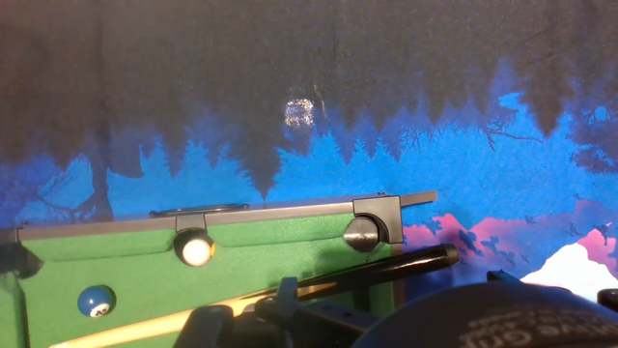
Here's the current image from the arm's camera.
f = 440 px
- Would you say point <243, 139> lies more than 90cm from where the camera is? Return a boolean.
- False
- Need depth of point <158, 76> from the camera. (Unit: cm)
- Somewhere near 42.5cm.
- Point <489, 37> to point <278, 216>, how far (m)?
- 0.266m or so.
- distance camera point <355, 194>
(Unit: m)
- Looks like 0.427m.
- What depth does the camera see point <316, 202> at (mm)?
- I'd say 383mm.
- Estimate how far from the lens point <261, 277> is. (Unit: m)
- That's 0.378m.
